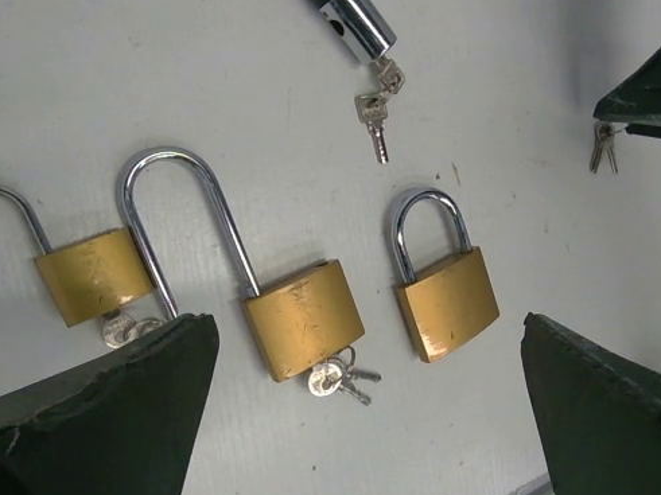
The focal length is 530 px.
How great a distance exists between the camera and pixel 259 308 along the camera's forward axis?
26.0 cm

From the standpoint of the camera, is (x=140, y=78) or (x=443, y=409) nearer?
(x=140, y=78)

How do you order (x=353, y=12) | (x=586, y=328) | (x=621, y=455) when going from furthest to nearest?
(x=586, y=328), (x=353, y=12), (x=621, y=455)

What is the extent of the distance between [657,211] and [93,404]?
51.5 cm

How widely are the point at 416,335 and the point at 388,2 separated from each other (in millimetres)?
200

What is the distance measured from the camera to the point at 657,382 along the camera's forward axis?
8.9cm

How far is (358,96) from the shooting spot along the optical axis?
0.305 meters

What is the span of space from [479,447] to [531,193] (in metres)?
0.185

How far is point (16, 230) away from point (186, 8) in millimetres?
127

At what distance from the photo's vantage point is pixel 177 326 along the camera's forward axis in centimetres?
13.1

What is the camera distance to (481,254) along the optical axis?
336 mm

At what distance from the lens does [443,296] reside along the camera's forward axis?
1.036ft

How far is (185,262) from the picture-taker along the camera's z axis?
256 millimetres

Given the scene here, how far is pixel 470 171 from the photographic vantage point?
1.146 ft

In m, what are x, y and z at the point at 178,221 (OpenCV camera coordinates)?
(-0.071, -0.012, 0.254)

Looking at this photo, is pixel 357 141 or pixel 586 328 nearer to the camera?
pixel 357 141

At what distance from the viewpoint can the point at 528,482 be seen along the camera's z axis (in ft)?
1.245

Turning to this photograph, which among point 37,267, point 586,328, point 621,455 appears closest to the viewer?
point 621,455

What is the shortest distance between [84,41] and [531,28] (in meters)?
0.301

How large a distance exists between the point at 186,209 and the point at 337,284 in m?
0.085

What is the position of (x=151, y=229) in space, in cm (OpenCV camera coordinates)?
(-8.2, -0.8, 24.9)

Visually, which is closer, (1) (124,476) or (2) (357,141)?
(1) (124,476)

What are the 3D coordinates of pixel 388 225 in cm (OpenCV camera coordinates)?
(3.5, -1.3, 31.6)
